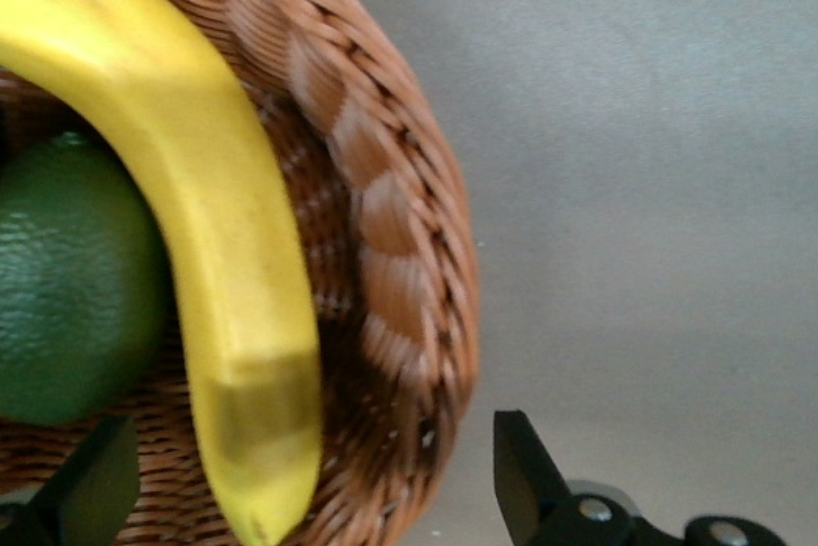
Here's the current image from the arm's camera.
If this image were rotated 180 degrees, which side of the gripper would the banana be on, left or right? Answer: right
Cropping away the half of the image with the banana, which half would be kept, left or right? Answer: right
